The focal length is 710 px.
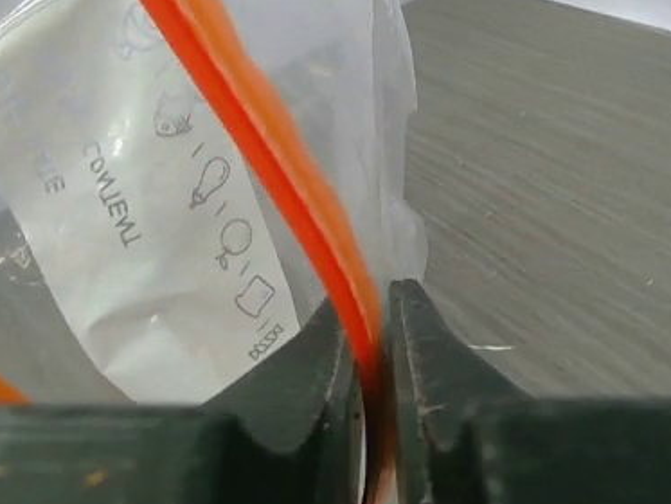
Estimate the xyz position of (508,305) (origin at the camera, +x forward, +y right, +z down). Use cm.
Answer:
(39.5, 9.7, 3.0)

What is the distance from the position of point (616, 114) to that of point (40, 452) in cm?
52.7

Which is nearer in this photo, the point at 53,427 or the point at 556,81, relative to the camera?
the point at 53,427

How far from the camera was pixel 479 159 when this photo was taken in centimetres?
50.3

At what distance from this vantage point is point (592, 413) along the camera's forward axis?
0.112ft

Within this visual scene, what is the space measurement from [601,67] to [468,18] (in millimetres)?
180

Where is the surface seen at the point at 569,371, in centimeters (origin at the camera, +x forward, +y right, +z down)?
(35.0, 11.7, 6.0)

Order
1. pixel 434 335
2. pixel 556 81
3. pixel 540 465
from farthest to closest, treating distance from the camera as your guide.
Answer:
1. pixel 556 81
2. pixel 434 335
3. pixel 540 465

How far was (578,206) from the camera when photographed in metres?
0.437

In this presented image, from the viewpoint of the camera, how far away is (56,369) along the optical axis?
1.492ft

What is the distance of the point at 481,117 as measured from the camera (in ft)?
1.788

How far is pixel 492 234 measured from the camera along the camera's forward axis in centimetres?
44.1

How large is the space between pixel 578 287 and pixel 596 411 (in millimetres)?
376

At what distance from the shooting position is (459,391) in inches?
3.41

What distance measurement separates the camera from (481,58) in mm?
618

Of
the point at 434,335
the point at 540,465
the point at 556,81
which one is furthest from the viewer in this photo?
the point at 556,81

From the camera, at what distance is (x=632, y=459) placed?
32mm

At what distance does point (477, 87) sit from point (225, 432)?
57.8 centimetres

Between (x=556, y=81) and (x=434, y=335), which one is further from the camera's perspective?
(x=556, y=81)

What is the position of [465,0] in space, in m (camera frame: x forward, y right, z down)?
(0.727, 0.137, -0.267)

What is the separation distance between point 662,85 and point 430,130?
18.0cm

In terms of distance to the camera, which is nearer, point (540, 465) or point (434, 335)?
point (540, 465)

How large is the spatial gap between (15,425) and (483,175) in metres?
0.473
